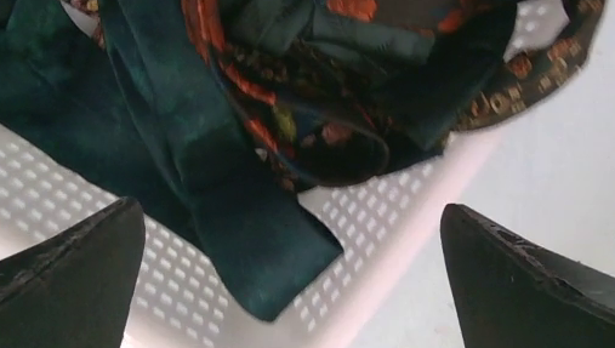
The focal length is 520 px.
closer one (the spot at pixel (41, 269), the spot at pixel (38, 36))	The spot at pixel (41, 269).
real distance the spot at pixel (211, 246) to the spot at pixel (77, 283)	176 mm.
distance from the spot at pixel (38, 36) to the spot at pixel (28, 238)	115 mm.
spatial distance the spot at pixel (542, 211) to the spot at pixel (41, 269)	376 mm.
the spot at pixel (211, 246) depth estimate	280 mm.
